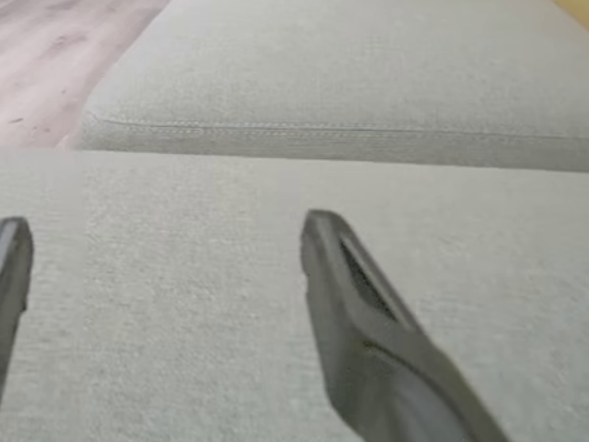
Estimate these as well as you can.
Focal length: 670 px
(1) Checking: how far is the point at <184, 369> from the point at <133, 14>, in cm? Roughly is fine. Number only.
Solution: 225
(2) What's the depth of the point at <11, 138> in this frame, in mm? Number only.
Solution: 1348
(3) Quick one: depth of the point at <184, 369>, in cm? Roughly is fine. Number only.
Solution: 26
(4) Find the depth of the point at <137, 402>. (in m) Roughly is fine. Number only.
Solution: 0.24
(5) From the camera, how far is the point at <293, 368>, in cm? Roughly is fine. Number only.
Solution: 26
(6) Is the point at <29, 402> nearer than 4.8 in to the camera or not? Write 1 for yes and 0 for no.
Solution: 0
